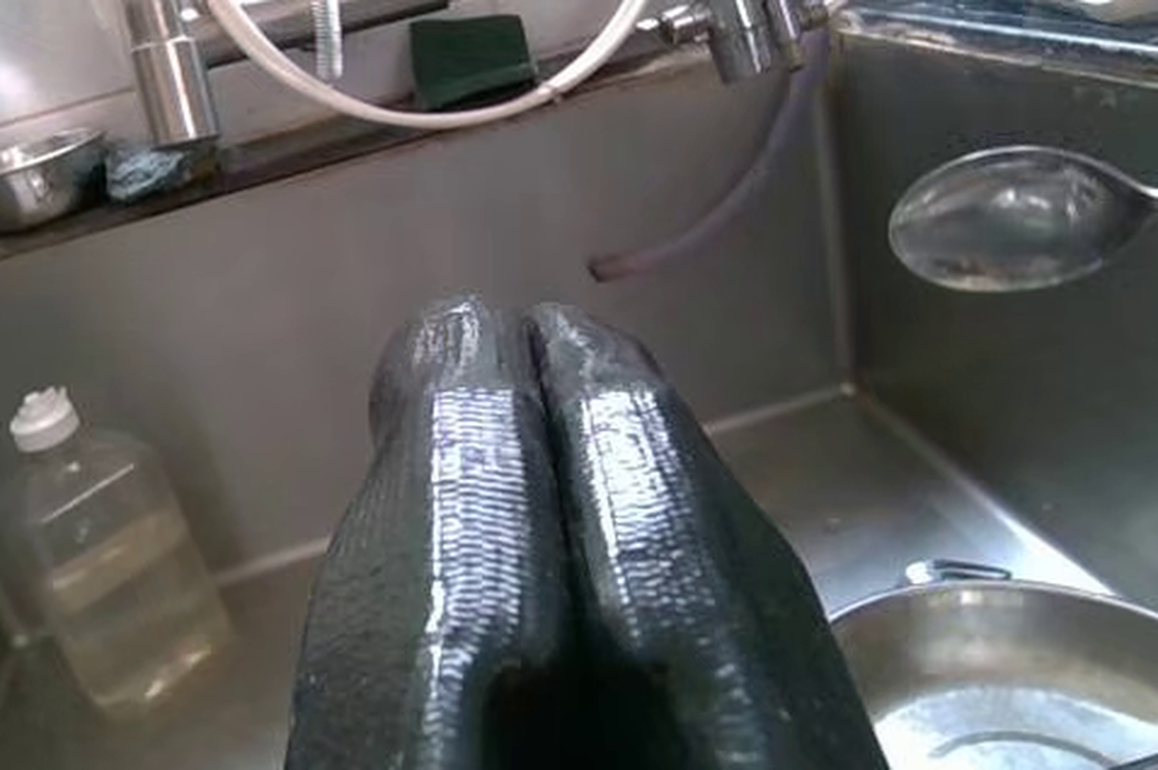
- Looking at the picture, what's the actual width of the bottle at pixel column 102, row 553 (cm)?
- 7.5 cm
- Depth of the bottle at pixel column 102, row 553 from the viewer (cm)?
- 47.4 cm
